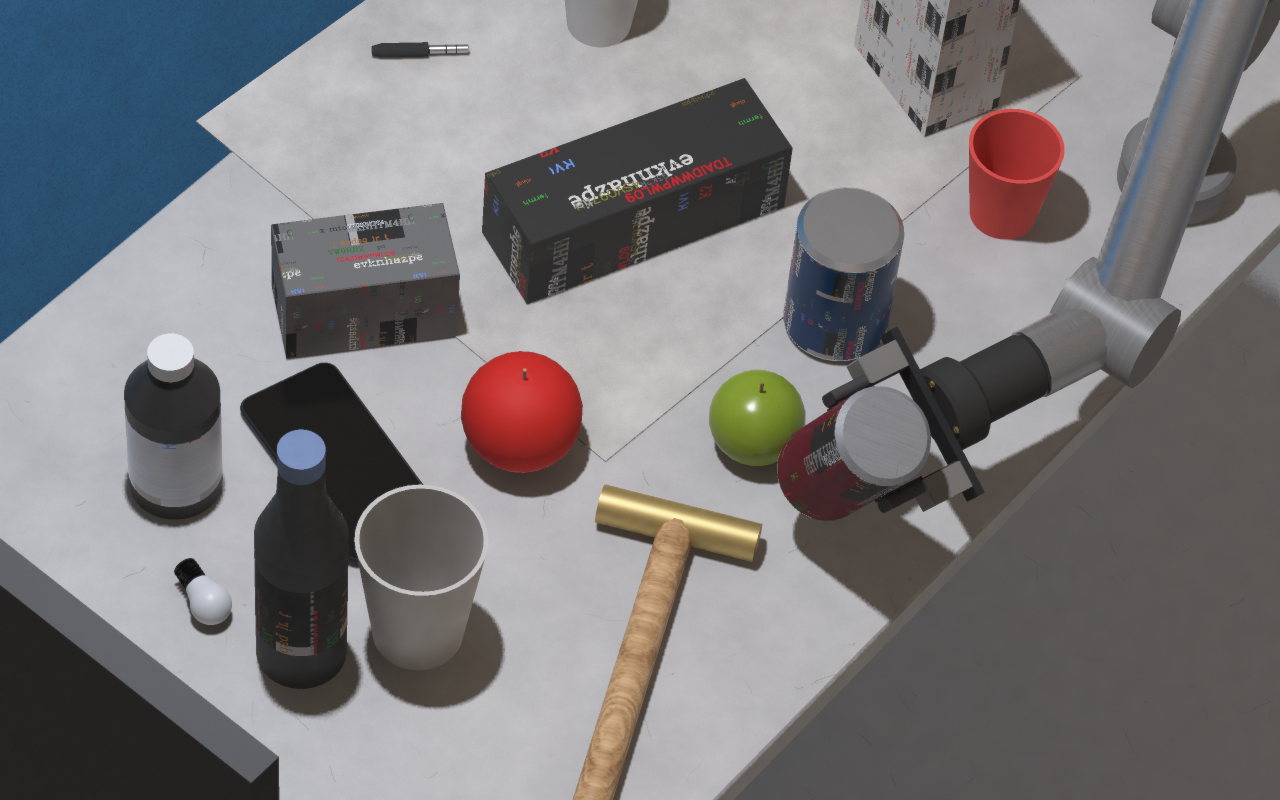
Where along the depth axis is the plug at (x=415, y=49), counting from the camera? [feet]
Its depth is about 10.2 ft.

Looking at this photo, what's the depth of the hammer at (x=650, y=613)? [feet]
It's about 9.2 ft away.

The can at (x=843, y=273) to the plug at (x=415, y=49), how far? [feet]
Approximately 1.3 ft.

